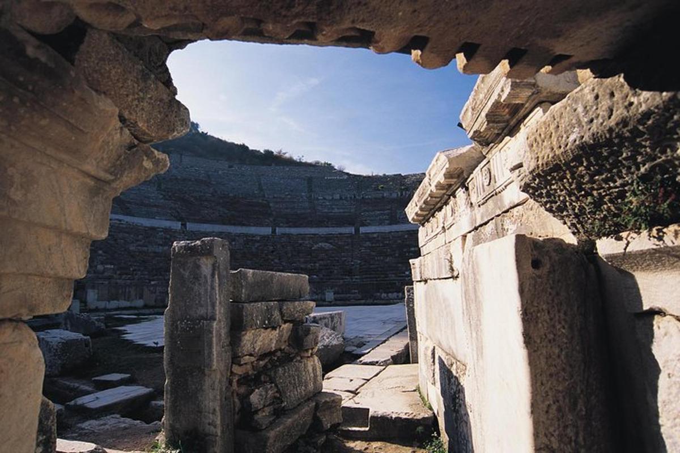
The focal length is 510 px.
Question: In this picture, how far from the camera is the weathered stone block seen at (x=509, y=101)?
Answer: About 440cm

